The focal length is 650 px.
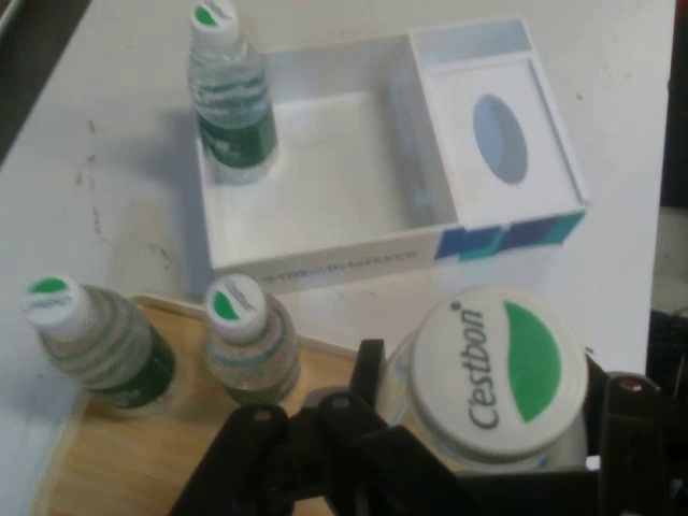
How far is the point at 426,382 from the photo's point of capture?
13.8 centimetres

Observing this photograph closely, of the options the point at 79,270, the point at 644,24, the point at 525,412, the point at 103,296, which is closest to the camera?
the point at 525,412

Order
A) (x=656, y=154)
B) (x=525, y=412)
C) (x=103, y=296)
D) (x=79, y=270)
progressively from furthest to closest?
(x=656, y=154), (x=79, y=270), (x=103, y=296), (x=525, y=412)

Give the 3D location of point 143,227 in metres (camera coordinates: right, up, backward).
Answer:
(-0.179, 0.027, -0.582)

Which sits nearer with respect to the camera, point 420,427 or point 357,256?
point 420,427

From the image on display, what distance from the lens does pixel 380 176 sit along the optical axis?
604 mm

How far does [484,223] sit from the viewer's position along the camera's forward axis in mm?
508

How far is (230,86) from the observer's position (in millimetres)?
478

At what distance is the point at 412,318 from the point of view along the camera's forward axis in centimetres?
55.2

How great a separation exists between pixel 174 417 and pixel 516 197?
322 millimetres

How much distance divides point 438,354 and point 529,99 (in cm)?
46.5

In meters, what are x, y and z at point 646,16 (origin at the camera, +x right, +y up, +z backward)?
(0.316, 0.253, -0.688)

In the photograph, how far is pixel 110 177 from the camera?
602 mm

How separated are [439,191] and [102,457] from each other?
0.34 meters

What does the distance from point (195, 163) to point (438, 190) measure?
22.8cm

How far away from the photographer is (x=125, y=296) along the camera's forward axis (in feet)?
1.82

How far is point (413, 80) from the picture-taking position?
584 millimetres

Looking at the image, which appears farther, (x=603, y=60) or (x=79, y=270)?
(x=603, y=60)

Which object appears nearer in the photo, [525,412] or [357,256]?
[525,412]

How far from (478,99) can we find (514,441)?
0.47 meters

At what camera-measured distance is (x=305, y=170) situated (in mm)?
605

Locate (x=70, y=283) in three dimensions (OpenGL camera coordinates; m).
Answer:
(-0.151, -0.014, -0.361)

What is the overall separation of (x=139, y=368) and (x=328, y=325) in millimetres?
170
